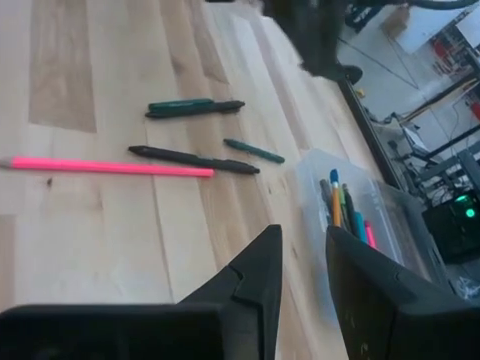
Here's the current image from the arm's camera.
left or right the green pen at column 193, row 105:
left
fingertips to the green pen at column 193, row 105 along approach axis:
10 in
